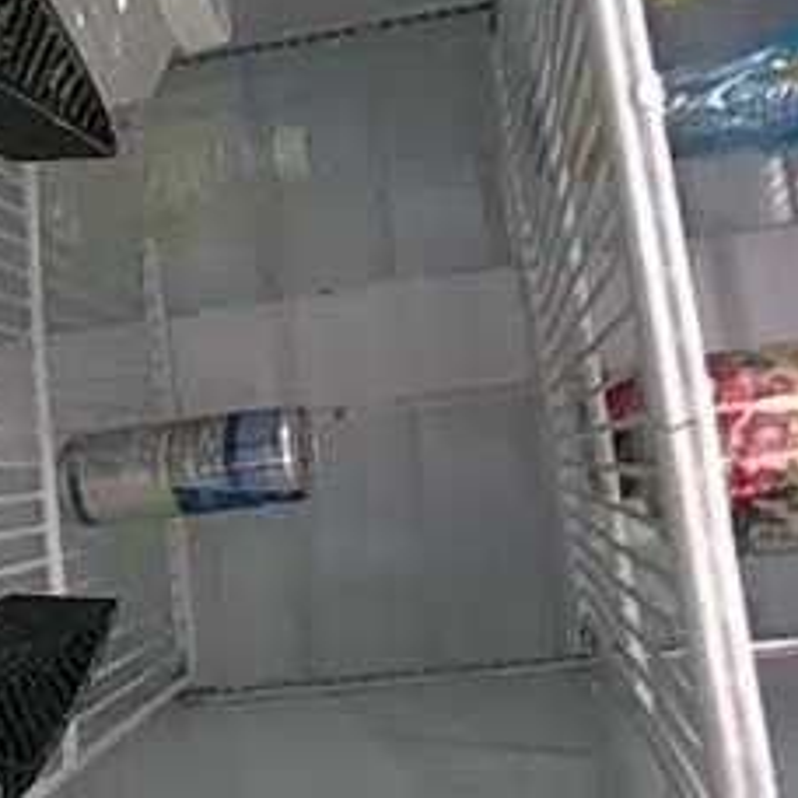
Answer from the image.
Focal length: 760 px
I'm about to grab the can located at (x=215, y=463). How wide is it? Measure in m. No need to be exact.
~0.05 m.
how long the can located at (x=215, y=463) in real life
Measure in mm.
~137 mm.
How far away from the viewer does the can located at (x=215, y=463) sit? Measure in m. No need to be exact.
~0.39 m.
